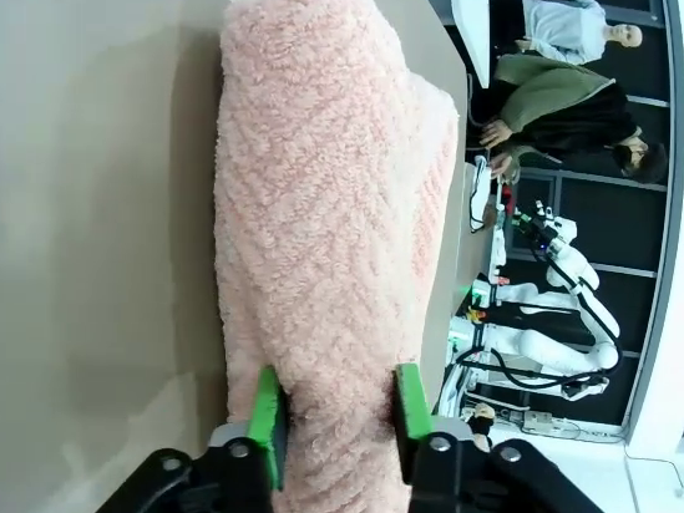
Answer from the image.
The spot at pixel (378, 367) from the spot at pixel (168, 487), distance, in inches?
My estimate is 3.2 inches.
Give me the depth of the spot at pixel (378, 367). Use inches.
Maybe 5.8 inches.
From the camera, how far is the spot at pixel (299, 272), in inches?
Roughly 5.4 inches.
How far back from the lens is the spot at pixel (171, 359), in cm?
Roughly 14.8 centimetres from the viewpoint.
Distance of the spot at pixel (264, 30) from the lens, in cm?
I'd say 12.6 centimetres.
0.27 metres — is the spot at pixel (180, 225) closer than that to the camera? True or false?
True.
